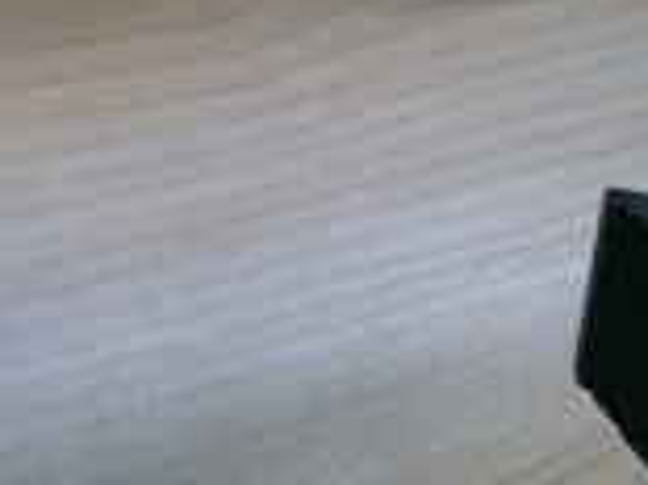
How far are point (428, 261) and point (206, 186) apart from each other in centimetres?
4.3

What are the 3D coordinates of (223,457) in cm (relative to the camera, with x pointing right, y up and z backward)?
(-1.6, -3.4, -14.5)

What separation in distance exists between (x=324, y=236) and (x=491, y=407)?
0.041 m

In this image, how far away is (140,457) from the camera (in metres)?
0.140

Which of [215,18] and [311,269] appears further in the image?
[215,18]

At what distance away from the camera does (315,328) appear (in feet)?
0.529

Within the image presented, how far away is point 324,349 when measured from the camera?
15.9 centimetres

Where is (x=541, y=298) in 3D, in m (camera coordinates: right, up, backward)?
(0.039, -0.010, -0.178)

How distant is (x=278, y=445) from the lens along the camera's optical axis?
0.486ft

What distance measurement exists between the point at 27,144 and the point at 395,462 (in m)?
0.086

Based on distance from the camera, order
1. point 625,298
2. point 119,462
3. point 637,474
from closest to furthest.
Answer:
point 625,298 → point 119,462 → point 637,474

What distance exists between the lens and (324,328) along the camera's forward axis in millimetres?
162

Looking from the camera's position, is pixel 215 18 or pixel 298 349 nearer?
pixel 298 349

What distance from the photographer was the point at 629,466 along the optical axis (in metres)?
0.165

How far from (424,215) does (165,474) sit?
0.072 metres

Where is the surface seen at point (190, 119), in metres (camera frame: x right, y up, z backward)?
(-0.027, 0.024, -0.177)

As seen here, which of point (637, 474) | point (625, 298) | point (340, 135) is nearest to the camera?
point (625, 298)

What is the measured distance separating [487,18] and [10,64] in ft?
0.357

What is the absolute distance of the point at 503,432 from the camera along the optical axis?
0.161 meters

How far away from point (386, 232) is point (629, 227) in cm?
8.4

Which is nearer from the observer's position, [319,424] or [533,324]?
[319,424]

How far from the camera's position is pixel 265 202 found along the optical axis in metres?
0.172

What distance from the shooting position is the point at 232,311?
158 mm
